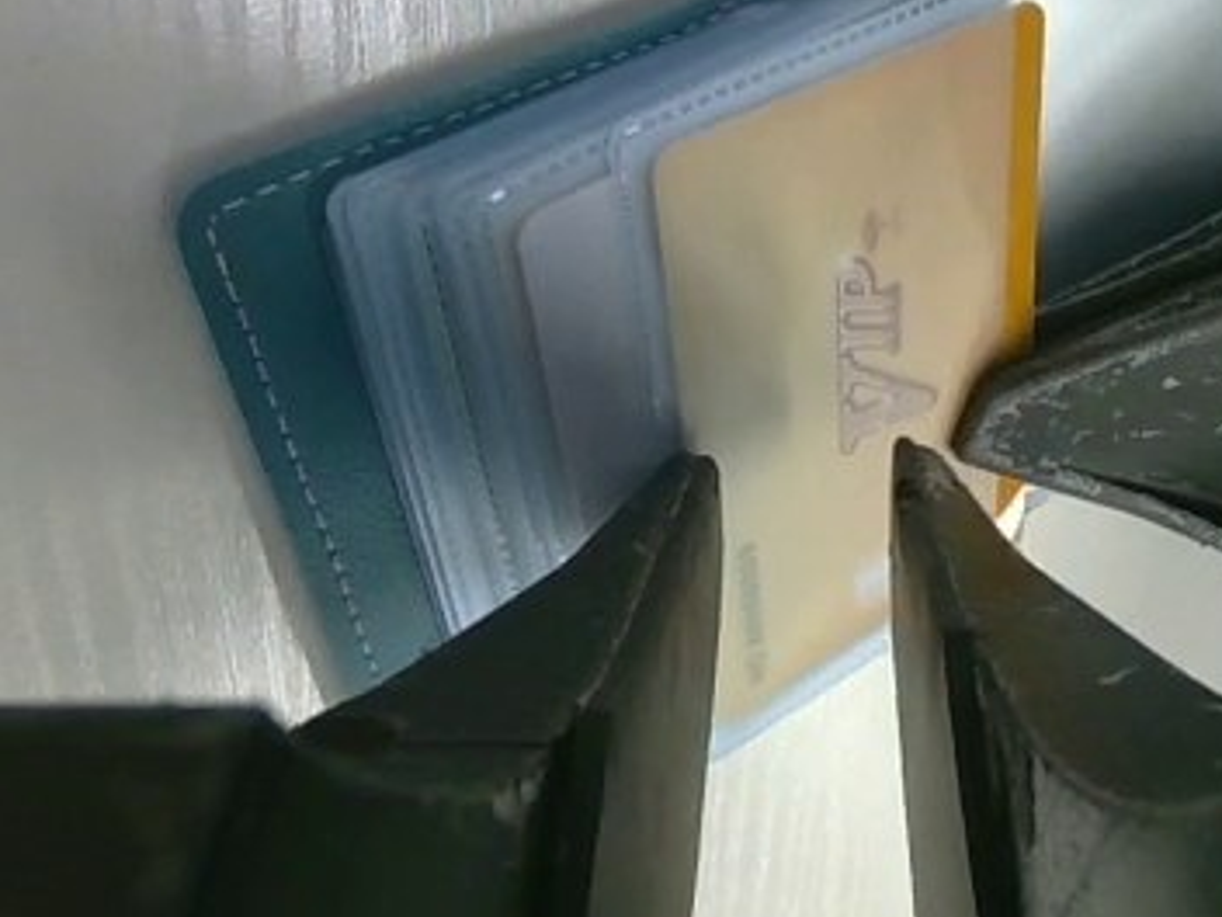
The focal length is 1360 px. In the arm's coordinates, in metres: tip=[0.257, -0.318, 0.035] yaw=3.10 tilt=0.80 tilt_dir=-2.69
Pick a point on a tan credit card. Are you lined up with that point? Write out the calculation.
Tan credit card: pixel (852, 227)
Going straight down, the gripper lands at: (733, 439)
Gap right in the image ≈ 0.017 m
Gap up in the image ≈ 0.022 m
Image right, in the arm's axes = (cos(yaw), sin(yaw)) = (cos(3.10), sin(3.10)) = (-0.999, 0.042)
Image up, in the arm's axes = (-sin(yaw), cos(yaw)) = (-0.042, -0.999)
Move = gap right × image right + gap up × image up = 0.017 × (-0.999, 0.042) + 0.022 × (-0.042, -0.999) = (-0.018, -0.021) m
Goal = tip + move = (0.257, -0.318) + (-0.018, -0.021) = (0.239, -0.339) m
Distance to move = √((-0.018)² + (-0.021)²) = 0.028 m
Lined up (within 0.02 m)? 0.028 ≥ 0.02, so no
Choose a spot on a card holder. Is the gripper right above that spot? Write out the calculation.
Card holder: pixel (251, 227)
Going straight down, the gripper lands at: (733, 439)
Gap right in the image ≈ -0.044 m
Gap up in the image ≈ 0.037 m
Image right, in the arm's axes = (cos(yaw), sin(yaw)) = (cos(3.10), sin(3.10)) = (-0.999, 0.042)
Image up, in the arm's axes = (-sin(yaw), cos(yaw)) = (-0.042, -0.999)
Move = gap right × image right + gap up × image up = -0.044 × (-0.999, 0.042) + 0.037 × (-0.042, -0.999) = (0.042, -0.039) m
Goal = tip + move = (0.257, -0.318) + (0.042, -0.039) = (0.299, -0.357) m
Distance to move = √(0.042² + (-0.039)²) = 0.057 m
Lined up (within 0.02 m)? 0.057 ≥ 0.02, so no
